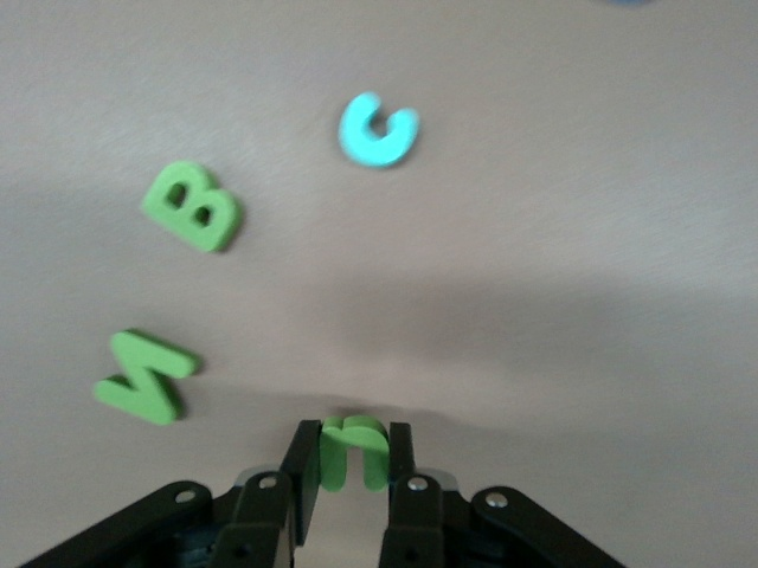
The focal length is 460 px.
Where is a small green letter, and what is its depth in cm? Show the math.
Pixel: (182, 201)
Opposite edges: (155, 179), (235, 230)
Apparent span = sqrt((235 - 155)^2 + (230 - 179)^2) = 95 px
True span ≈ 3.3 cm
Depth = focal length * true span / apparent span = 460 * 3.3 / 95 = 16.0 cm
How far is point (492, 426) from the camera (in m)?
0.180
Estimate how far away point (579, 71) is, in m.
0.163
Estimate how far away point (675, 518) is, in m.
0.185
